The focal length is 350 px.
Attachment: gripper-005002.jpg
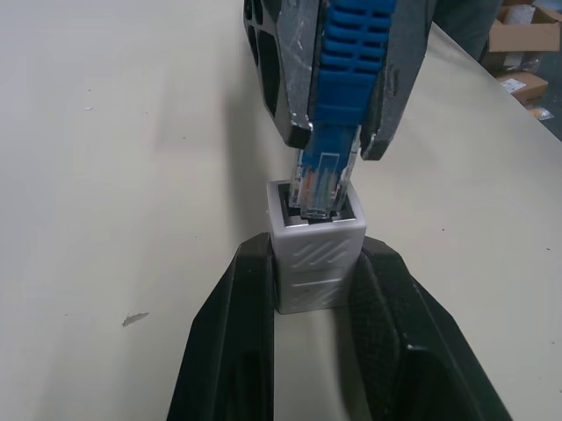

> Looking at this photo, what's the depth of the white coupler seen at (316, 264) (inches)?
Approximately 3.2 inches.
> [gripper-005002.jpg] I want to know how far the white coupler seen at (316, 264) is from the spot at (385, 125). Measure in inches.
approx 1.4 inches
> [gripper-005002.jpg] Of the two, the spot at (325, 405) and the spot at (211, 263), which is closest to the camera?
The spot at (325, 405), it seems.
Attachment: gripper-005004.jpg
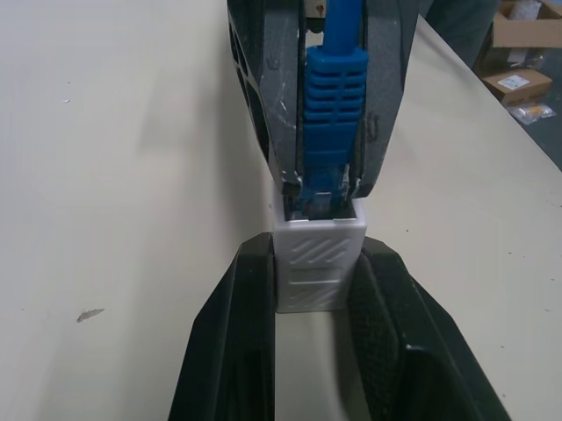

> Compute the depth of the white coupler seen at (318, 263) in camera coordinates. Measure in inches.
About 3.2 inches from the camera.
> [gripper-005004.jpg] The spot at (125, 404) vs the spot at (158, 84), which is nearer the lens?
It looks like the spot at (125, 404) is nearer.
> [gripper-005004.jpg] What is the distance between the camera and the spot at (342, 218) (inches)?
It's about 3.0 inches away.
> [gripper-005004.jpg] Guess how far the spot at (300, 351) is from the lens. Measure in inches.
Somewhere near 3.5 inches.
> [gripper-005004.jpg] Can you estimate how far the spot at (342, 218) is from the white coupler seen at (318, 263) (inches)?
Somewhere around 0.5 inches.
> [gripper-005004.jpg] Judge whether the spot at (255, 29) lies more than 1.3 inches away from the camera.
yep
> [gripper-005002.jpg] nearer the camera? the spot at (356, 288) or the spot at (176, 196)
The spot at (356, 288) is closer.
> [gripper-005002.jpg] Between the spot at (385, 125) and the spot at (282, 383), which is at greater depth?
It's the spot at (282, 383).
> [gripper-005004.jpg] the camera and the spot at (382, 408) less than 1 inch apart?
nope
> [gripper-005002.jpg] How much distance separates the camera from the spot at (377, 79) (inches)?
Its depth is about 2.6 inches.
